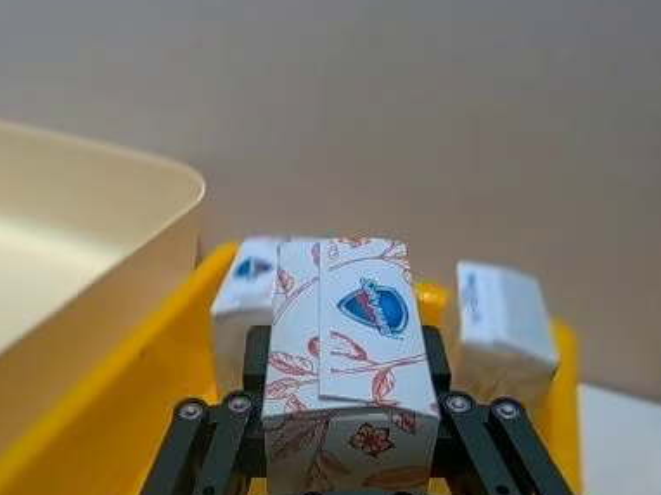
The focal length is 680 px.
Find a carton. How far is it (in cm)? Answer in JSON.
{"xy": [352, 417], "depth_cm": 14.0}
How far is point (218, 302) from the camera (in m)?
0.250
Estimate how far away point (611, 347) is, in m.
0.387
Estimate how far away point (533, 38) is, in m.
0.340
